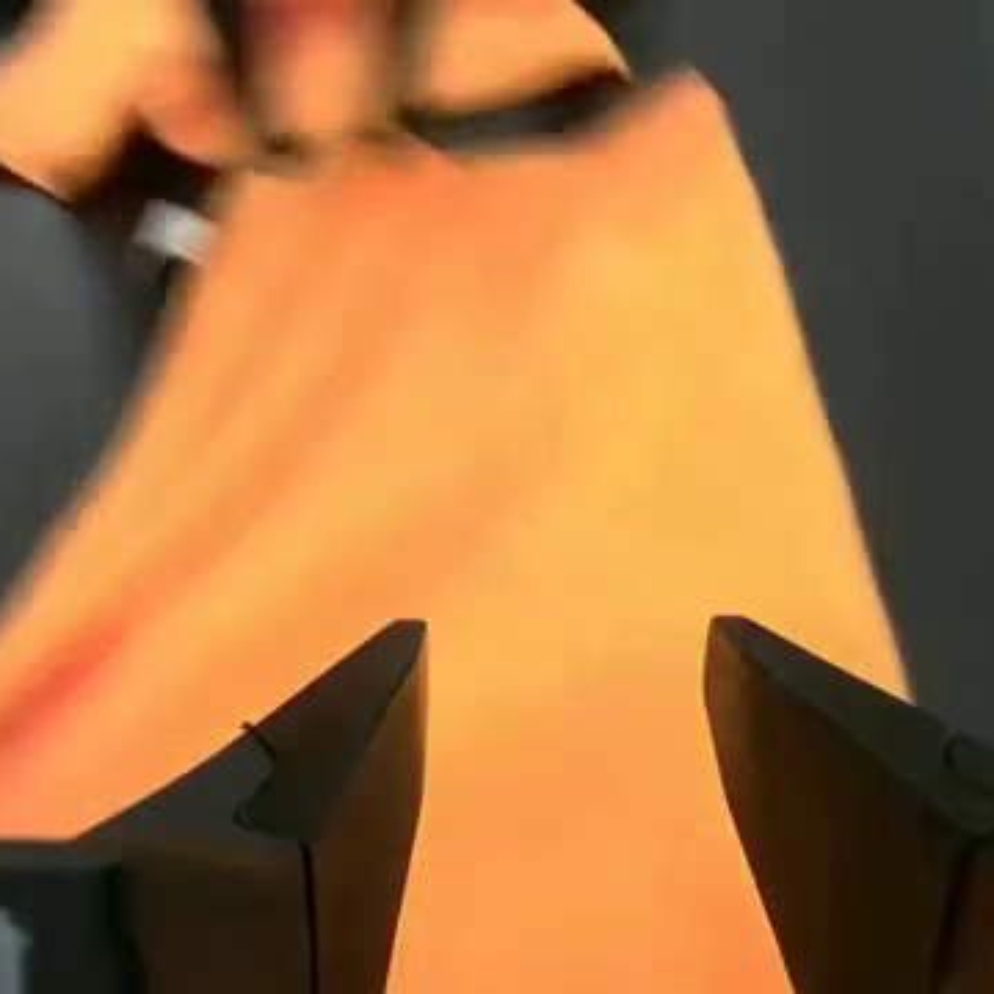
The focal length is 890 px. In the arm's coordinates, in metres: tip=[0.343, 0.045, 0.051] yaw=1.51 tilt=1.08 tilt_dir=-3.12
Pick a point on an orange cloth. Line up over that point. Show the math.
Orange cloth: pixel (479, 432)
Where the gripper would land: (590, 836)
Error right in the picture ≈ -0.019 m
Error up in the picture ≈ 0.098 m
Picture right, in the arm's axes = (cos(yaw), sin(yaw)) = (cos(1.51), sin(1.51)) = (0.061, 0.998)
Picture up, in the arm's axes = (-sin(yaw), cos(yaw)) = (-0.998, 0.061)
Move = error right × picture right + error up × picture up = -0.019 × (0.061, 0.998) + 0.098 × (-0.998, 0.061) = (-0.099, -0.013) m
New position = tip + move = (0.343, 0.045) + (-0.099, -0.013) = (0.244, 0.032) m
Length of the move = √((-0.099)² + (-0.013)²) = 0.100 m
Lined up before the move (within 0.02 m)? 0.100 ≥ 0.02, so no
